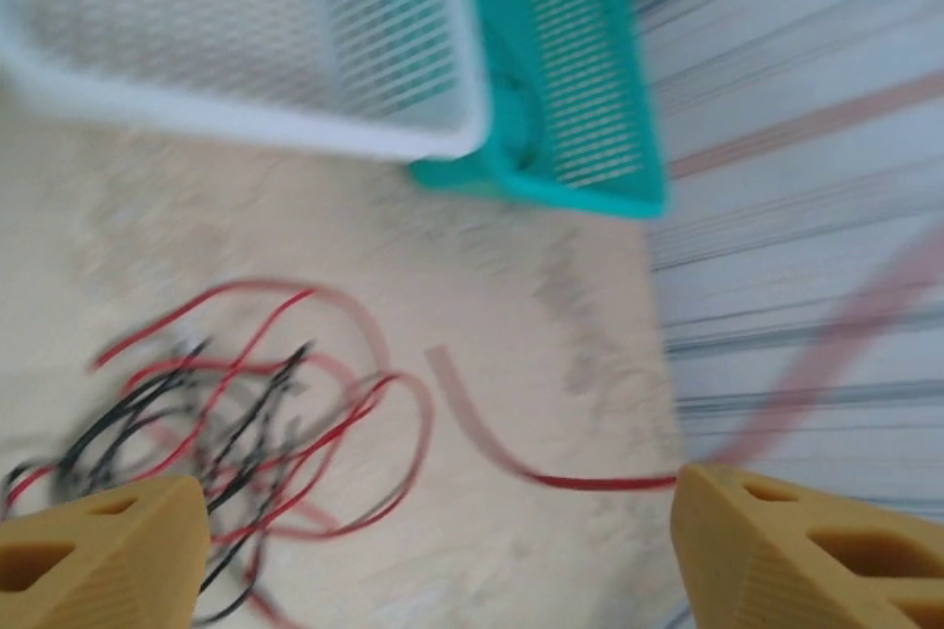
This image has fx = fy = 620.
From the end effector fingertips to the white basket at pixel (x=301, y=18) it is 400 mm.
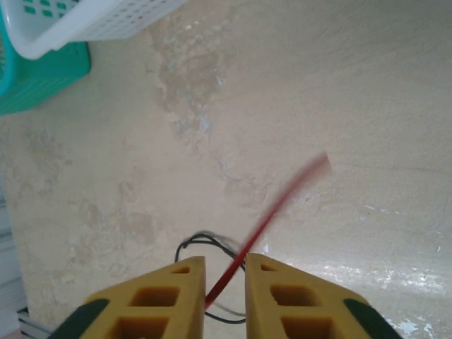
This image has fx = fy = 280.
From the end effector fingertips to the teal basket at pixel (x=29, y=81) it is 307 mm.
